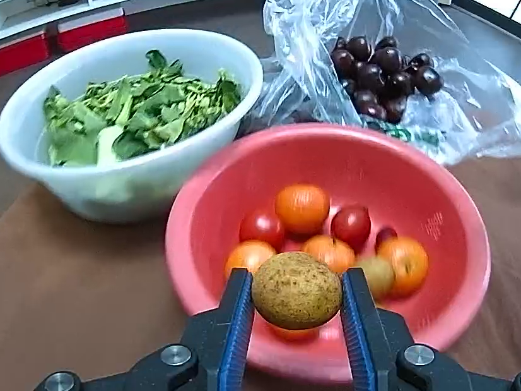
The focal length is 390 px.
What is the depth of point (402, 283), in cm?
23.8
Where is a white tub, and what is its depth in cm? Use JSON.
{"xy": [127, 191], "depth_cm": 25.0}
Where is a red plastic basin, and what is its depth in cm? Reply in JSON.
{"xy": [407, 191], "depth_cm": 28.2}
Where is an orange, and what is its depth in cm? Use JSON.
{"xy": [407, 257], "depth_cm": 24.3}
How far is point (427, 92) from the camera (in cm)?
37.5
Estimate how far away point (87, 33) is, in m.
1.58
